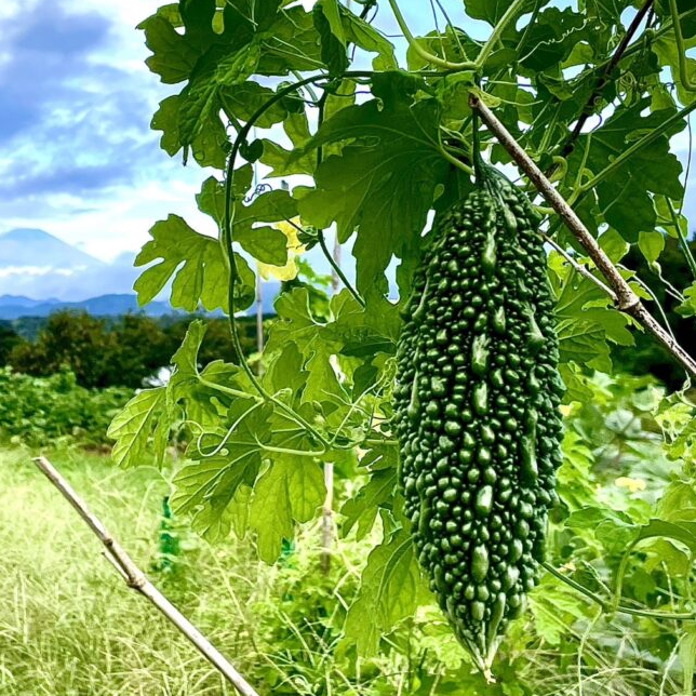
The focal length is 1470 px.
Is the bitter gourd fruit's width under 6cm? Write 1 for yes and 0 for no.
0
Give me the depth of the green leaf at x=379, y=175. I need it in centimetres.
70.7
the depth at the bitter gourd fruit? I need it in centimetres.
65.7
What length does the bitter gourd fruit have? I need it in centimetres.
22.4
